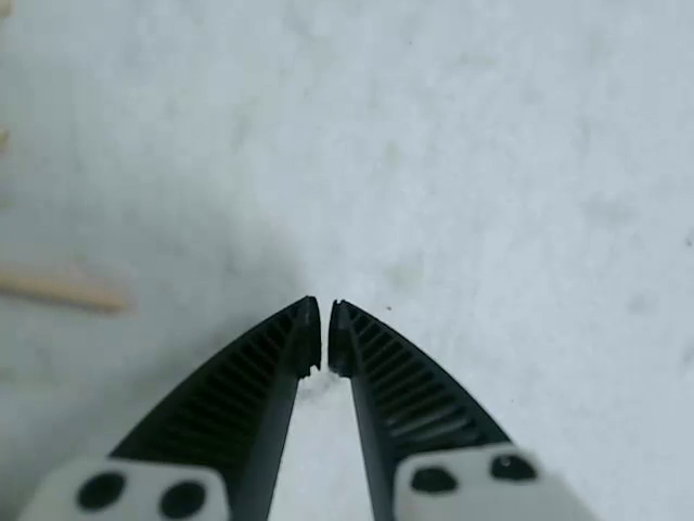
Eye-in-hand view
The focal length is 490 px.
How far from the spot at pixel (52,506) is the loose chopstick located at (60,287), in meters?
0.062

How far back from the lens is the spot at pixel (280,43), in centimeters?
13.2

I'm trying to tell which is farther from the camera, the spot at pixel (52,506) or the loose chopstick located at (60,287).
loose chopstick located at (60,287)

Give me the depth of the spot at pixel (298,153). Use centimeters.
13.4

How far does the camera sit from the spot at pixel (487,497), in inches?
2.9

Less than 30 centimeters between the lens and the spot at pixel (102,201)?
Yes

